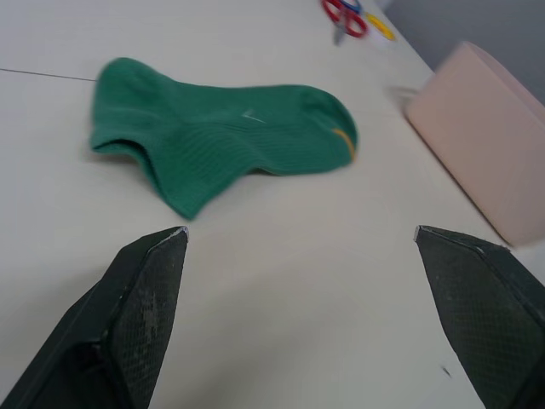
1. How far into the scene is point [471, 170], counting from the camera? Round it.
15 in
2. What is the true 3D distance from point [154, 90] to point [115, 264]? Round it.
7 in
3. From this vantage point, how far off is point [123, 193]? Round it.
7 in
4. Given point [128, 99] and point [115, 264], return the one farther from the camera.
point [128, 99]
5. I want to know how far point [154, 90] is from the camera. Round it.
8 in
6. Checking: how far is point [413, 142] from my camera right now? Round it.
17 in
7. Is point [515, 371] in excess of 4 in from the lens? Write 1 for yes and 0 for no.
0
